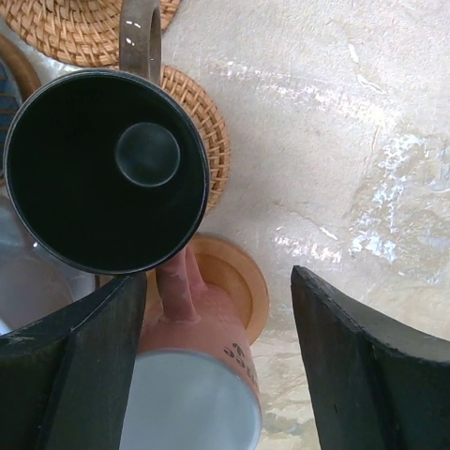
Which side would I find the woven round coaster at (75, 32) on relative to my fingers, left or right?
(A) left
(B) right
A
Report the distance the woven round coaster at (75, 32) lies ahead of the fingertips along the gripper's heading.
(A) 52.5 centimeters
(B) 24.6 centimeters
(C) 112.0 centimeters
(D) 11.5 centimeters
D
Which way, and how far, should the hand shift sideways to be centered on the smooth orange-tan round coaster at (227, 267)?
0.5 centimeters right.
